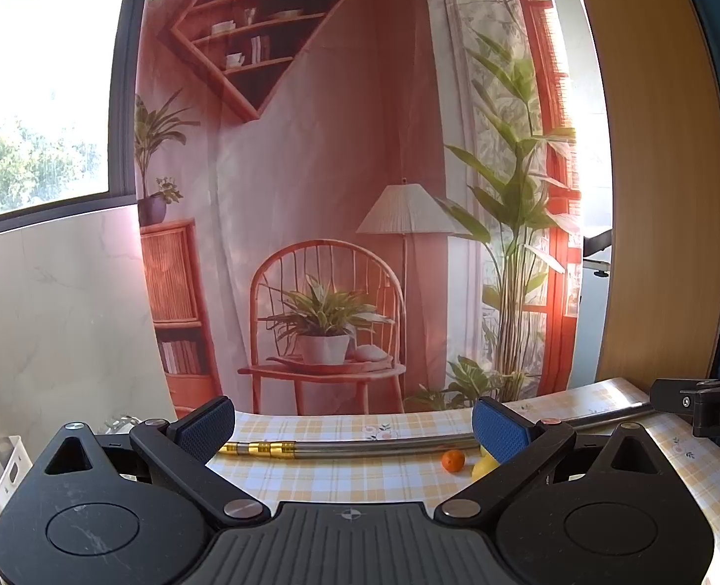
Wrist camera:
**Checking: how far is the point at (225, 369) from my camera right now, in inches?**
39.5 inches, roughly.

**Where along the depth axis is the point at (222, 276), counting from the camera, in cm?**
It's 94.2 centimetres away.

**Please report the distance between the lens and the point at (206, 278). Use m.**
Approximately 0.944 metres.

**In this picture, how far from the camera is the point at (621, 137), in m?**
Estimated at 0.643 metres.

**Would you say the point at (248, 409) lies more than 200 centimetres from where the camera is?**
no

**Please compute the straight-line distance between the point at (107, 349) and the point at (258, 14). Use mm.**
Roughly 1177 millimetres.

